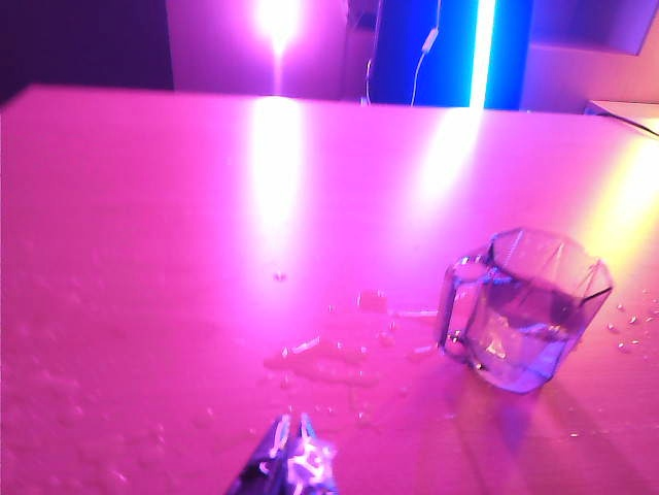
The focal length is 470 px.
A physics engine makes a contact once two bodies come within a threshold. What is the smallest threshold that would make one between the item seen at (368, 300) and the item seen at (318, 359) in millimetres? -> 48 millimetres.
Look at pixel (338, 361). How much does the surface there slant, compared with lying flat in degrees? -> 0 degrees.
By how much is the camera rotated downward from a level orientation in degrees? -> 34 degrees.
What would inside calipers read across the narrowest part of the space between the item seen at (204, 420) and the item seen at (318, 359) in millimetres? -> 53 millimetres.
